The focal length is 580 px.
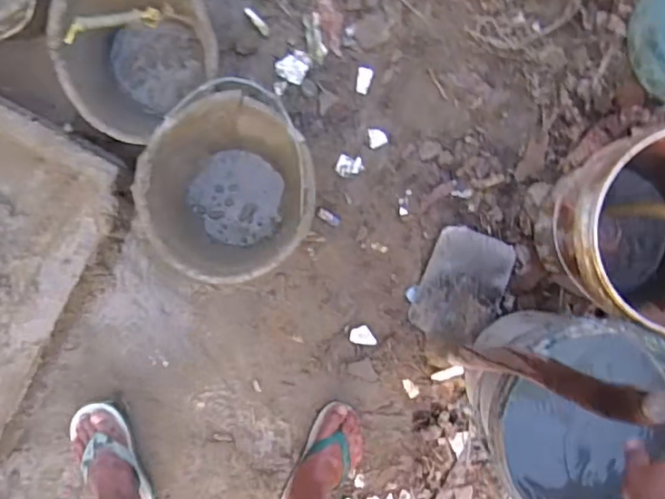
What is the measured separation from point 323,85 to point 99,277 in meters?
0.579

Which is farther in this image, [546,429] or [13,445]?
[13,445]

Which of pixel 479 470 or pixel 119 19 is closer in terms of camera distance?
pixel 119 19

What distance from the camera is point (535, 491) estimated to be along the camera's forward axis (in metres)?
0.867

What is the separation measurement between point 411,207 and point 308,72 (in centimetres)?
34.1

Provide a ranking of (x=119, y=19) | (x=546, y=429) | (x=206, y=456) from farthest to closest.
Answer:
(x=206, y=456), (x=546, y=429), (x=119, y=19)

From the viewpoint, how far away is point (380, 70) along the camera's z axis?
116.6cm

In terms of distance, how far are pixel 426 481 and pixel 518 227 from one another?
0.557 m

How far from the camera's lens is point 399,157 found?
1.175 metres

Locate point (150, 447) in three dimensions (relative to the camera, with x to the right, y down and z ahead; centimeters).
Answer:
(-36.4, 40.3, 120.2)

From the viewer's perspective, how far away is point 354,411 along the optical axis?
1181 mm

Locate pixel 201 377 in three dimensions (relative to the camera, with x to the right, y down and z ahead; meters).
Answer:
(-0.258, 0.260, 1.189)

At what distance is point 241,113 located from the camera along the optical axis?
3.350 feet

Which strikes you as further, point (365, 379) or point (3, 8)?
point (365, 379)

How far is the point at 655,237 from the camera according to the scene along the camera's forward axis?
43.21 inches

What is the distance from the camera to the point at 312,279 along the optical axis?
1.178 metres

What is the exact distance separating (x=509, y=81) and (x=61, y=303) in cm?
94.4

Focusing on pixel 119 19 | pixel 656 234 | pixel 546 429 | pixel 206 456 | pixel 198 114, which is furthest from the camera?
pixel 206 456

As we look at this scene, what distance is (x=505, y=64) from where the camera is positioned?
1137 mm

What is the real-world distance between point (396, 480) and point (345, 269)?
1.475ft

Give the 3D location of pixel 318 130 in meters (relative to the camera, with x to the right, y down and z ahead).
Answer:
(-0.022, -0.240, 1.174)

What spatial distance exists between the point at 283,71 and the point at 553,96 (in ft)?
1.791

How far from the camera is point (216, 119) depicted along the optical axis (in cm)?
103.5
